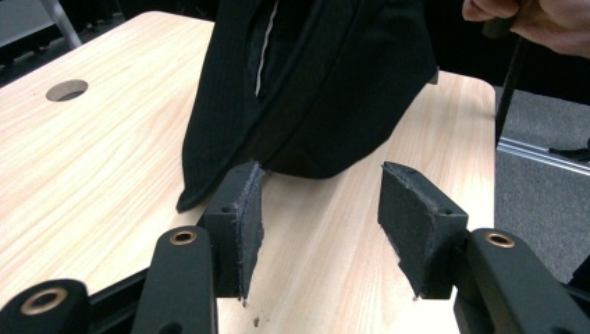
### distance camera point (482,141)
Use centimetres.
33.6 centimetres

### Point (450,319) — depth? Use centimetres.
21.5 centimetres

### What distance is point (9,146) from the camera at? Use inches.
12.7 inches

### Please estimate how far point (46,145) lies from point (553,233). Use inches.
53.9 inches

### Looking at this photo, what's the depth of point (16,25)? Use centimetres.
138.5 centimetres

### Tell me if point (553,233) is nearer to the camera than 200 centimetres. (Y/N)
Y

